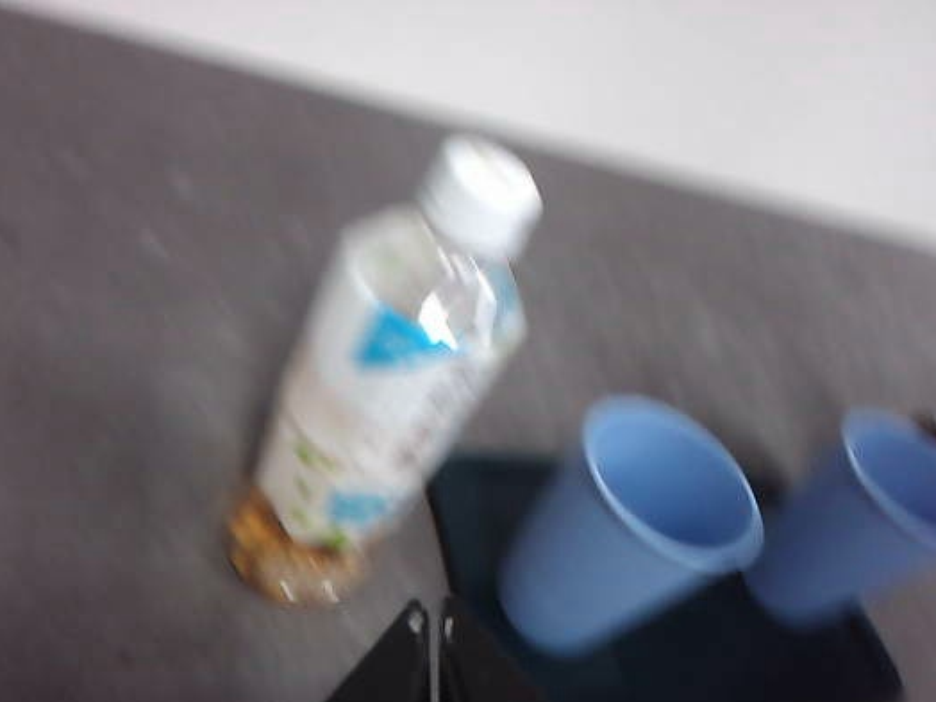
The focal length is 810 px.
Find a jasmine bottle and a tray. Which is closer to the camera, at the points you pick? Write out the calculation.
Jasmine bottle: at (395, 367), depth ≈ 25.0 cm
Tray: at (708, 652), depth ≈ 42.3 cm
Depths: 25.0 < 42.3
Answer: jasmine bottle
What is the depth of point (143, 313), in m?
0.43
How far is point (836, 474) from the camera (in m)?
0.41
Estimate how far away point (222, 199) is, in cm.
51.9
